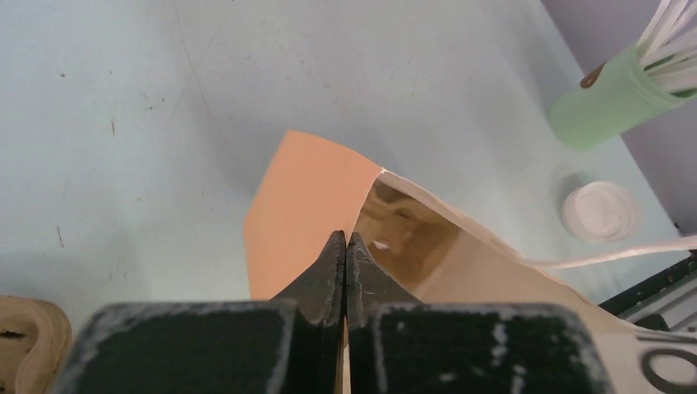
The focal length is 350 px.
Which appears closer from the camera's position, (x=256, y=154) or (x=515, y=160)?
(x=256, y=154)

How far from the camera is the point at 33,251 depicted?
0.37 metres

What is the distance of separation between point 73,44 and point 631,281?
86.3cm

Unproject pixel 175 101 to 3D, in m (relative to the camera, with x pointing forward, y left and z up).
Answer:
(0.460, 0.229, 0.127)

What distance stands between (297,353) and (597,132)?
659 millimetres

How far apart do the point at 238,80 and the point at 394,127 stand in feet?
0.77

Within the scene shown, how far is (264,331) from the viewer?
3.2 cm

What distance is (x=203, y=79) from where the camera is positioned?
1.573 feet

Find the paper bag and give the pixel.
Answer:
[304,205]

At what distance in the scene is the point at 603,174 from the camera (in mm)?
597

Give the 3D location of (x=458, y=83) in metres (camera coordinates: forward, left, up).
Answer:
(0.584, -0.179, 0.191)

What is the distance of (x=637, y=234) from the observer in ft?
1.88

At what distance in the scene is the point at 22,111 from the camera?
0.41 metres

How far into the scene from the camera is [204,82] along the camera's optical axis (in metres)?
0.48

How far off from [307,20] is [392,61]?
0.15m

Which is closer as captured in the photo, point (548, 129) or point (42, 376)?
point (42, 376)

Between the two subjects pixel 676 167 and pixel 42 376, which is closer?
pixel 42 376

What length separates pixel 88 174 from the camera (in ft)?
1.34
